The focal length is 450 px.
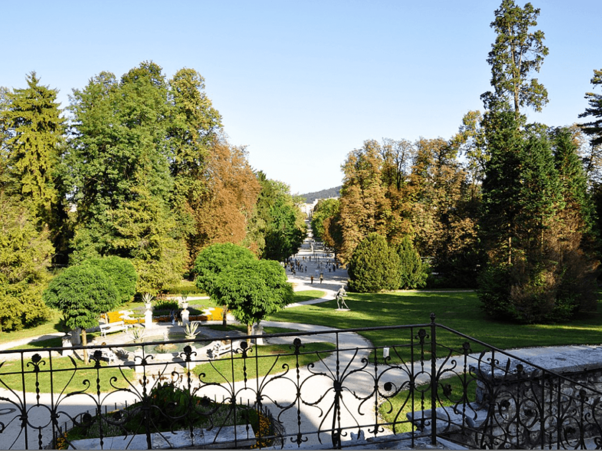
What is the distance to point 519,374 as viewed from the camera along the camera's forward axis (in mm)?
4908

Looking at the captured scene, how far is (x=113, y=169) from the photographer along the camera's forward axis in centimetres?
2834

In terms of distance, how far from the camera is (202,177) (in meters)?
34.7

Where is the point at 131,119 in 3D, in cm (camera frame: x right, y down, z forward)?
(-1116, -703, 2993)

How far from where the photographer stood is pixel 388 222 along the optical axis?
36485mm

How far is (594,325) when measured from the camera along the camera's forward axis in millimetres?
19010

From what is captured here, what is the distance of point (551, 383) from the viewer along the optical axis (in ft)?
16.0

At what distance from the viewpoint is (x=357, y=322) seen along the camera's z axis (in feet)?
69.9

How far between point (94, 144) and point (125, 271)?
9.66 metres

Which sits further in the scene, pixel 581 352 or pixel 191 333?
pixel 191 333

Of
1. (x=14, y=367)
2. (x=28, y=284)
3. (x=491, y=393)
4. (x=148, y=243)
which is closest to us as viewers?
(x=491, y=393)

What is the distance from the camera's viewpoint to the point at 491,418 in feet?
16.6

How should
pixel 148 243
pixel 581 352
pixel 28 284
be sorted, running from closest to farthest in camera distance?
pixel 581 352 → pixel 28 284 → pixel 148 243

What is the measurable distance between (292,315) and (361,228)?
14177 millimetres

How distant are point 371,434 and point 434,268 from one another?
3032 cm

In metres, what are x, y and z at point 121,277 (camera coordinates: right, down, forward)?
(-8.96, 2.62, 22.71)

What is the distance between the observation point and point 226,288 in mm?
16591

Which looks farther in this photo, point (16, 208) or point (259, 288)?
point (16, 208)

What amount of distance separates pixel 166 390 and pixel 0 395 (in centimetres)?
650

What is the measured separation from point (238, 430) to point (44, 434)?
254 inches

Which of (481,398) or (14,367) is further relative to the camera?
(14,367)

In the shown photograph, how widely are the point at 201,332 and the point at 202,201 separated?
1609 cm

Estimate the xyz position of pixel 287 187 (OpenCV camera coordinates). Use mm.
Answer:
(-2069, -5681, 67658)
